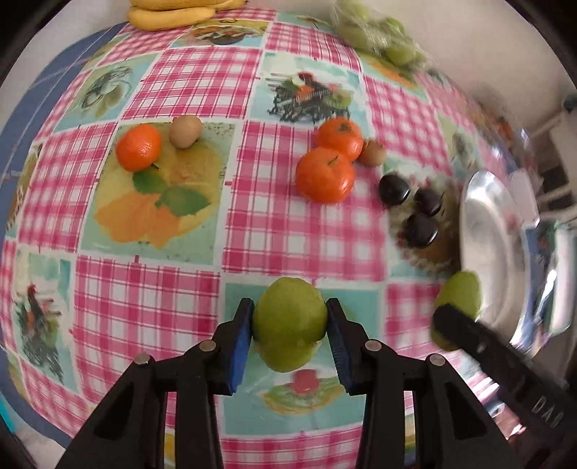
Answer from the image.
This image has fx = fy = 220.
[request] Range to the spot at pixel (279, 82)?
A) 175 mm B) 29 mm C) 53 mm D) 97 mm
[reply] A
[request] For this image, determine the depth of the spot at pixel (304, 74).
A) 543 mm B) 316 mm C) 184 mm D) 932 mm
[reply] C
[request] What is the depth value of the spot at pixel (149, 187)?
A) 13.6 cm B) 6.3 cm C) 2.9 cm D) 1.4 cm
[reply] A
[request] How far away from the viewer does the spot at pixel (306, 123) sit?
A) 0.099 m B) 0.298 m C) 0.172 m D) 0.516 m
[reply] C
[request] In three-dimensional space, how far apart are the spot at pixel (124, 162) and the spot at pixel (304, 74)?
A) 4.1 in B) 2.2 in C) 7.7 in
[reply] C
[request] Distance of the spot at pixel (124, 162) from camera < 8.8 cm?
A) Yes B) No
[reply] B
